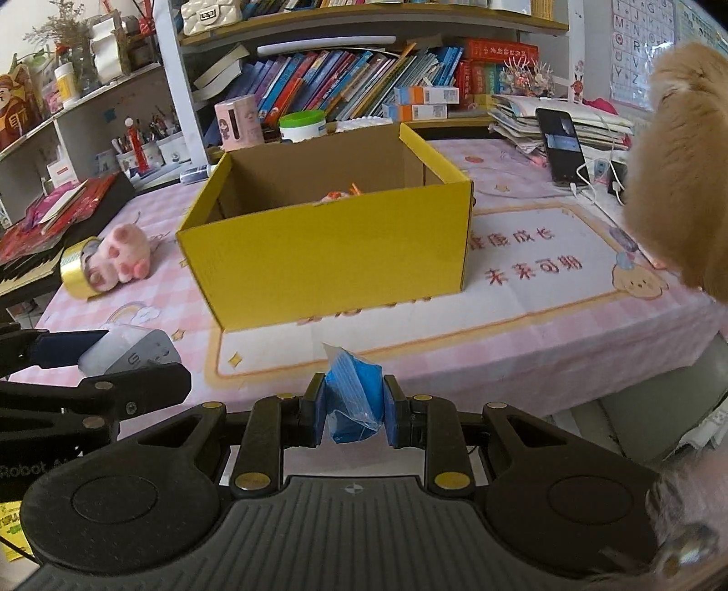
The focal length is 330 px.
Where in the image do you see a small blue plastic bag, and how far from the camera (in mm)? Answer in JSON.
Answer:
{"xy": [354, 396], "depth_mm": 120}

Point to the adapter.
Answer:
[131, 357]

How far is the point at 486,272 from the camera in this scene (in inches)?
13.71

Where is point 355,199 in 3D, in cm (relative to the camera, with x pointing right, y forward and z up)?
(0.4, 24.6, 7.6)

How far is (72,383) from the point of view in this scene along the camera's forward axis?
287 mm

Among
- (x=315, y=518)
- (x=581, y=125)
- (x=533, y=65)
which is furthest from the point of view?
(x=533, y=65)

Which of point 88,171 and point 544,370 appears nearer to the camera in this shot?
point 544,370

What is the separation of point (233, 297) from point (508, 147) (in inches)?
26.60

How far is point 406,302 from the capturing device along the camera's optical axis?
32.7cm

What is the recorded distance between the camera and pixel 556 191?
48.2 cm

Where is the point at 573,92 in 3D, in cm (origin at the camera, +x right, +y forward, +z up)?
(57.1, 60.9, 53.8)

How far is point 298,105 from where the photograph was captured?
27.51 inches

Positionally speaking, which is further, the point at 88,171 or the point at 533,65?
the point at 88,171

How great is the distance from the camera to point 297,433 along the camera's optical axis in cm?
9.3

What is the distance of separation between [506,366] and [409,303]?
111 mm

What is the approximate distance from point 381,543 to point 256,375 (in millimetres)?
258

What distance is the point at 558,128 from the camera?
0.477m

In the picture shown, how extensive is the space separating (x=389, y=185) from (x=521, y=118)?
33.3cm

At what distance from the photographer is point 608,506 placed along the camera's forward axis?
1.51 inches

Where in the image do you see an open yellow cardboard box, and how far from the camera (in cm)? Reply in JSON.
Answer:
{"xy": [327, 255], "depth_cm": 27.7}
